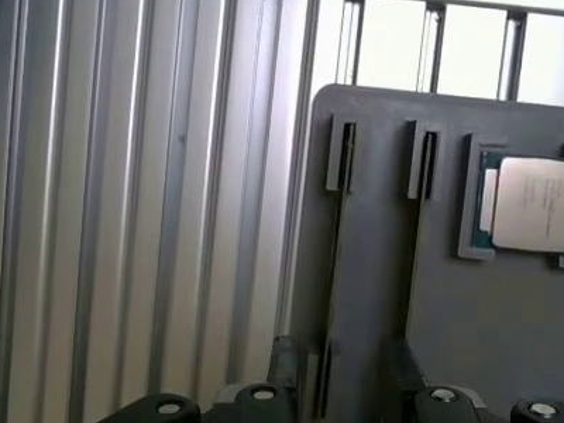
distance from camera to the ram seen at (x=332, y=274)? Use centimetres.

27.0 cm

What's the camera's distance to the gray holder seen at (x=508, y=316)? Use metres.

0.268 m

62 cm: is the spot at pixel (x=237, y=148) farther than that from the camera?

no

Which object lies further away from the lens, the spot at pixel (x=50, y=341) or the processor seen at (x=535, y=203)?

the spot at pixel (x=50, y=341)

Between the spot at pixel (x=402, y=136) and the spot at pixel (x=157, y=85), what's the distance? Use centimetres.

12.3 cm

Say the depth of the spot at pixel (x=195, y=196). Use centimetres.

27.9 cm

